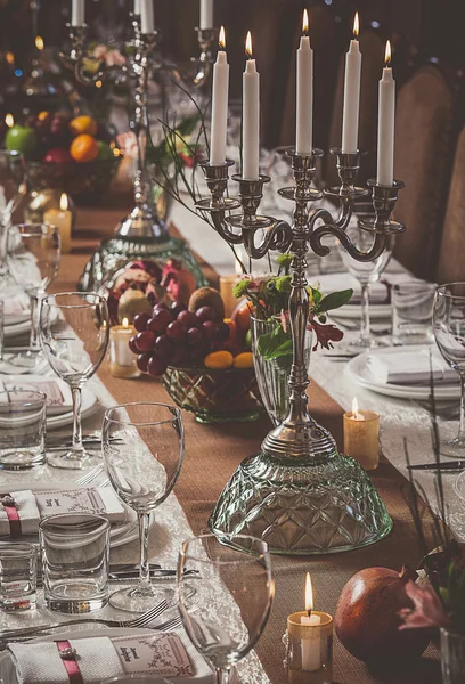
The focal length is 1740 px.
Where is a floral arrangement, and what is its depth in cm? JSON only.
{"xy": [278, 311], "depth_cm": 196.7}
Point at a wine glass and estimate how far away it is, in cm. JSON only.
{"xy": [143, 477], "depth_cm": 167.1}
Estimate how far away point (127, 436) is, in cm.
165.8
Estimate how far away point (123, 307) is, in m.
2.459
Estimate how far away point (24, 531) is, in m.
1.772
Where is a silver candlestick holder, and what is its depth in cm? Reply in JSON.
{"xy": [300, 447], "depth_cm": 179.7}
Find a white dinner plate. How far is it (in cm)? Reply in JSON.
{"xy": [394, 389], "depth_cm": 217.7}
